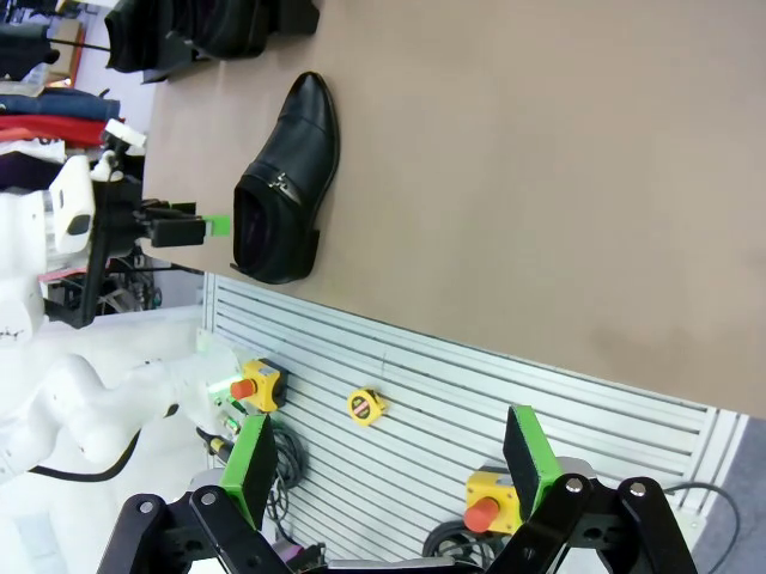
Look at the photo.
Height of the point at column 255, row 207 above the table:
7.7 centimetres.
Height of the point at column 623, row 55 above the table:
0.0 centimetres.
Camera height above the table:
41.0 centimetres.
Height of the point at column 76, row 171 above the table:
30.1 centimetres.
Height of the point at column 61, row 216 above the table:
31.4 centimetres.
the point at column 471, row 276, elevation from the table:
0.0 centimetres.
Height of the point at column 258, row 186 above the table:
8.9 centimetres.
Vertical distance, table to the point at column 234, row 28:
12.4 centimetres.
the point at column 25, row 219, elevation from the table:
34.8 centimetres.
